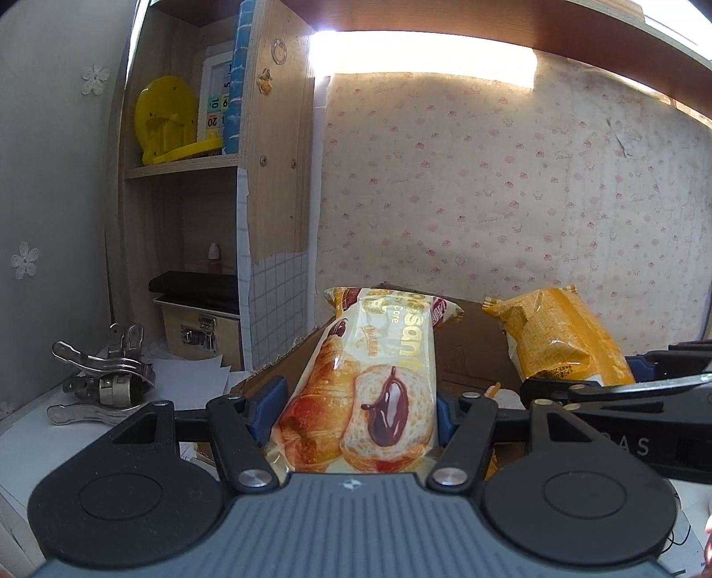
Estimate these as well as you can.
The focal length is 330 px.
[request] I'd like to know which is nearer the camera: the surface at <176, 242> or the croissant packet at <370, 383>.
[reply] the croissant packet at <370, 383>
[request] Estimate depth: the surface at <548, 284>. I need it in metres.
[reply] approximately 0.335 m
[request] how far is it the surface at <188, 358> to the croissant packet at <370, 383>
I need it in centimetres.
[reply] approximately 36.9 cm
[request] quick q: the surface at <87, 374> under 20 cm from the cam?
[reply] no
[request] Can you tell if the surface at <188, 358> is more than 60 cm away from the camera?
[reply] no
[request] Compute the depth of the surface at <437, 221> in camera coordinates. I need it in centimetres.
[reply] approximately 35.4 cm
